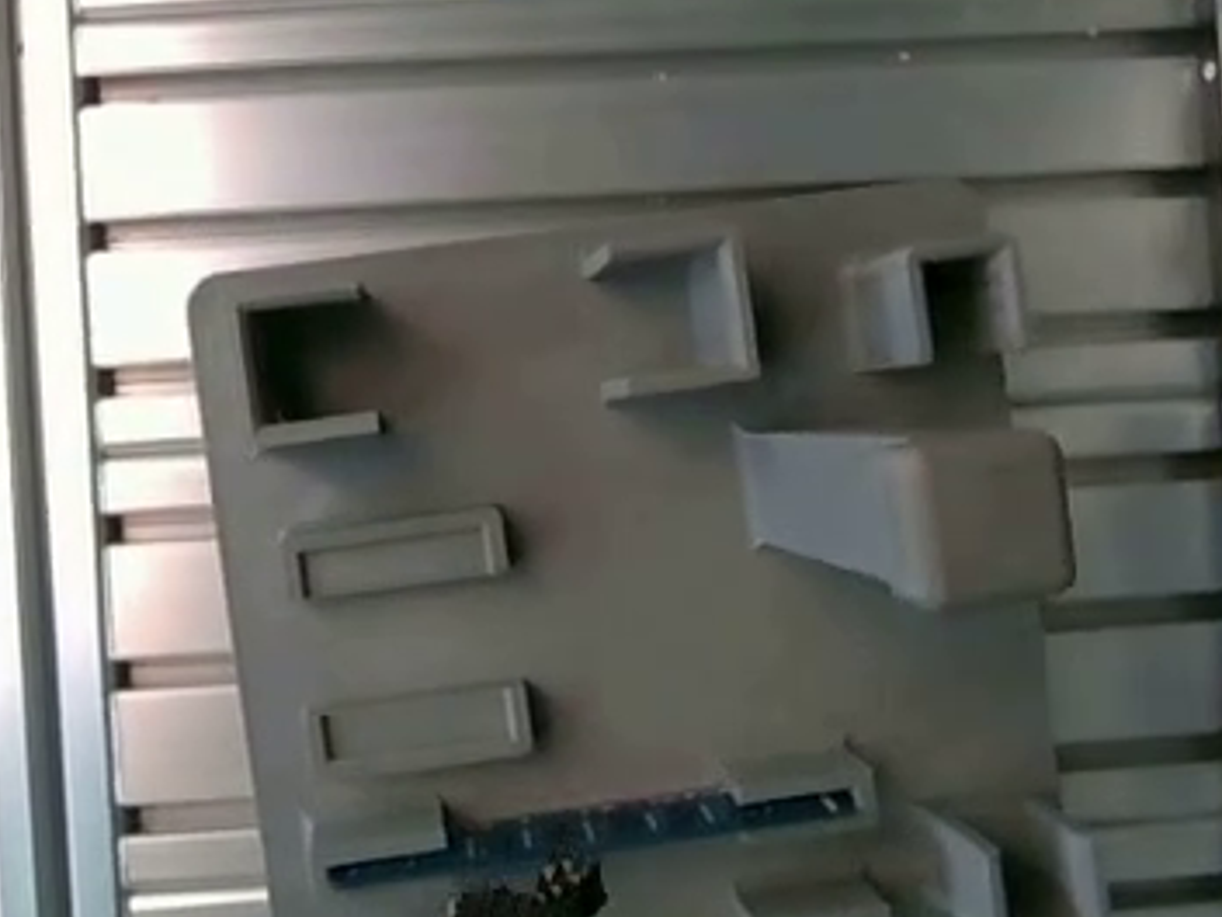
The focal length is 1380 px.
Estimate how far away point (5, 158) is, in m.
0.375
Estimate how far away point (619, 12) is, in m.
0.378
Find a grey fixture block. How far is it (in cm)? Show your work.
Location: (946, 515)
Edge pixels: (903, 437), (905, 600)
Apparent size = √((905 - 903)² + (600 - 437)²) = 163 px
Physical size ≈ 2.9 cm
Distance = focal length · physical size / apparent size = 1380 · 2.9 / 163 = 24.6 cm
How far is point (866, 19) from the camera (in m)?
0.379
